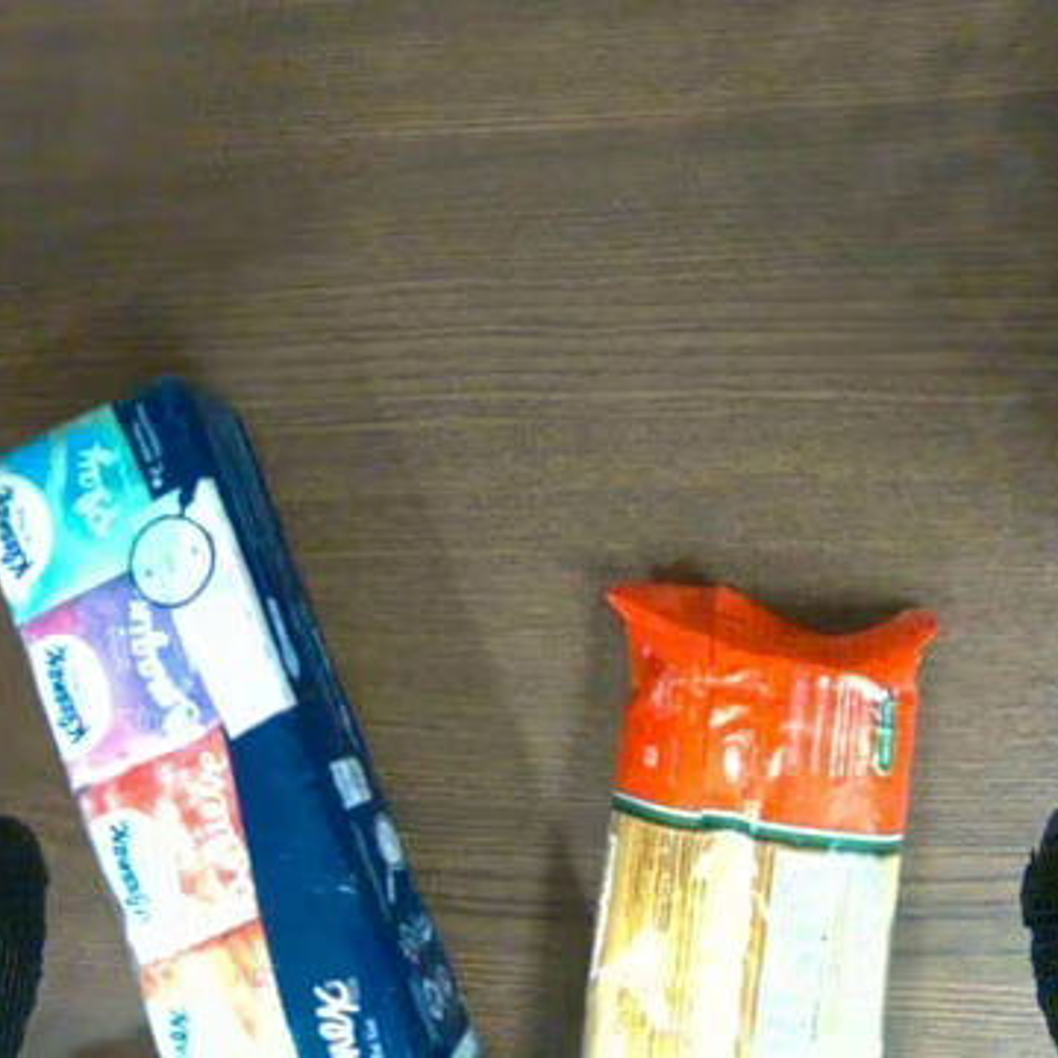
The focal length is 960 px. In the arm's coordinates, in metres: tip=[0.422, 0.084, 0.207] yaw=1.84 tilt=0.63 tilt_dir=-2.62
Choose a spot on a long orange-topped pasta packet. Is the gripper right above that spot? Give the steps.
Long orange-topped pasta packet: pixel (768, 753)
Going straight down, the gripper lands at: (673, 741)
Gap right in the picture ≈ 0.026 m
Gap up in the picture ≈ -0.002 m
Picture right, in the arm's axes = (cos(yaw), sin(yaw)) = (cos(1.84), sin(1.84)) = (-0.266, 0.964)
Picture up, in the arm's axes = (-sin(yaw), cos(yaw)) = (-0.964, -0.266)
Move = gap right × picture right + gap up × picture up = 0.026 × (-0.266, 0.964) + (-0.002) × (-0.964, -0.266) = (-0.005, 0.026) m
New position = tip + move = (0.422, 0.084) + (-0.005, 0.026) = (0.417, 0.110) m
Distance to move = √((-0.005)² + 0.026²) = 0.026 m
Lined up (within 0.02 m)? 0.026 ≥ 0.02, so no
